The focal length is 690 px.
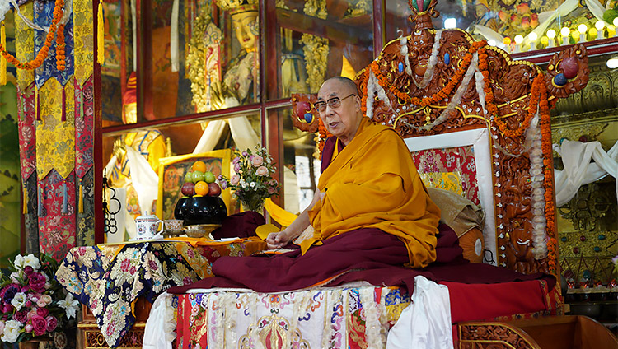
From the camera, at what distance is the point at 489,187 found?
12.4ft

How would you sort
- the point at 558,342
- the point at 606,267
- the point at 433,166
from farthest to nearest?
the point at 606,267 → the point at 433,166 → the point at 558,342

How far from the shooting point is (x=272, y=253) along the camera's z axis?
11.9 ft

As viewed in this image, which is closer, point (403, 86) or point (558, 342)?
point (558, 342)

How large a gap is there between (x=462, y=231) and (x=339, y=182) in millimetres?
716

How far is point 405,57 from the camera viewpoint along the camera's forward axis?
4086 mm

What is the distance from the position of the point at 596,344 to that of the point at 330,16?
3.73 metres

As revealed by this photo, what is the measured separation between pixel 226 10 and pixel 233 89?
0.80 metres

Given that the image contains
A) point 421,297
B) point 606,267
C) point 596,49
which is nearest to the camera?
point 421,297

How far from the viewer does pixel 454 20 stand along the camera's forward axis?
5.45 m

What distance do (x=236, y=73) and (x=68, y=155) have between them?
7.16ft

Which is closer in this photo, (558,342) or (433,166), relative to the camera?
(558,342)

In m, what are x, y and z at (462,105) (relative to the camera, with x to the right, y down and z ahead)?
(0.88, -0.40, 3.94)

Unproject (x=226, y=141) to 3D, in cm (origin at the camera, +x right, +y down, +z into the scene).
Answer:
(-77, -31, 638)

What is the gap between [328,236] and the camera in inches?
132

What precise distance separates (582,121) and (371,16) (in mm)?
2243

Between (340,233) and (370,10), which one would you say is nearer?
(340,233)

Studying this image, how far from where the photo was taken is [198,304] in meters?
3.19

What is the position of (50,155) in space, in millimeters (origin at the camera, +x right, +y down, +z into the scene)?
(-1764, -127, 4680)

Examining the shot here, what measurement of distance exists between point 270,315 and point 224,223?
4.89ft

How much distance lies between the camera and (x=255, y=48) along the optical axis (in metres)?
6.30

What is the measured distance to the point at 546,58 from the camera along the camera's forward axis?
5.03m

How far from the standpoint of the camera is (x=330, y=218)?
11.0 feet
